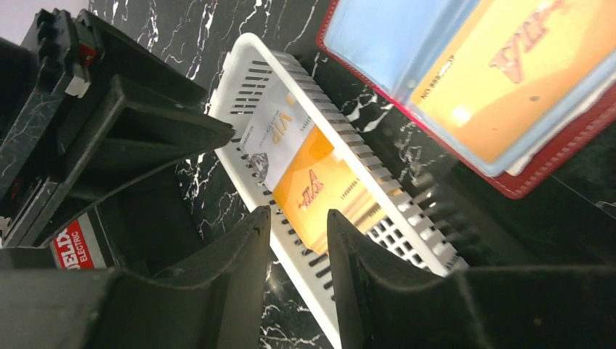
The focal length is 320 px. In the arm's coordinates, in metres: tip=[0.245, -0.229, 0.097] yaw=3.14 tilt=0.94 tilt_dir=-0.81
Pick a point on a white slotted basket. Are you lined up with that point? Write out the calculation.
White slotted basket: at (404, 233)
Where the gripper would land if lowered straight down: (366, 188)
Offset right in the image ≈ 0.036 m
Offset up in the image ≈ -0.011 m
Image right, in the arm's axes = (cos(yaw), sin(yaw)) = (cos(3.14), sin(3.14)) = (-1.000, 0.002)
Image up, in the arm's axes = (-sin(yaw), cos(yaw)) = (-0.002, -1.000)
Move = offset right * image right + offset up * image up = 0.036 * (-1.000, 0.002) + (-0.011) * (-0.002, -1.000) = (-0.036, 0.011) m
New position = tip + move = (0.245, -0.229) + (-0.036, 0.011) = (0.209, -0.218) m
Length of the move = sqrt((-0.036)^2 + 0.011^2) = 0.038 m
Lined up (within 0.02 m)? 0.038 >= 0.02, so no
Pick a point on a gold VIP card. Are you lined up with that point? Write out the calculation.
Gold VIP card: at (527, 46)
Where the gripper would land if lowered straight down: (366, 188)
Offset right in the image ≈ 0.070 m
Offset up in the image ≈ 0.076 m
Image right, in the arm's axes = (cos(yaw), sin(yaw)) = (cos(3.14), sin(3.14)) = (-1.000, 0.002)
Image up, in the arm's axes = (-sin(yaw), cos(yaw)) = (-0.002, -1.000)
Move = offset right * image right + offset up * image up = 0.070 * (-1.000, 0.002) + 0.076 * (-0.002, -1.000) = (-0.070, -0.076) m
New position = tip + move = (0.245, -0.229) + (-0.070, -0.076) = (0.175, -0.305) m
Length of the move = sqrt((-0.070)^2 + (-0.076)^2) = 0.103 m
Lined up (within 0.02 m)? 0.103 >= 0.02, so no
